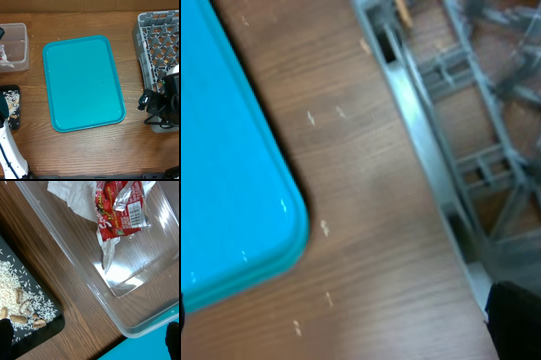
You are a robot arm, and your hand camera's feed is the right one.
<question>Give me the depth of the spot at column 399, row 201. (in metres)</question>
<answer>About 0.253 m</answer>
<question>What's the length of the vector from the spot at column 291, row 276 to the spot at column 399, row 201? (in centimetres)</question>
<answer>About 11.5 cm</answer>
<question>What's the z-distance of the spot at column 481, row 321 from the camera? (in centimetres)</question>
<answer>About 25.1 cm</answer>
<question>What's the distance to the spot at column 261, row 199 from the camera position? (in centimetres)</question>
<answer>About 27.3 cm</answer>
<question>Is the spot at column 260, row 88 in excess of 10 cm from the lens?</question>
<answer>Yes</answer>
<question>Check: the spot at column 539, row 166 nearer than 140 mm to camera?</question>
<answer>No</answer>
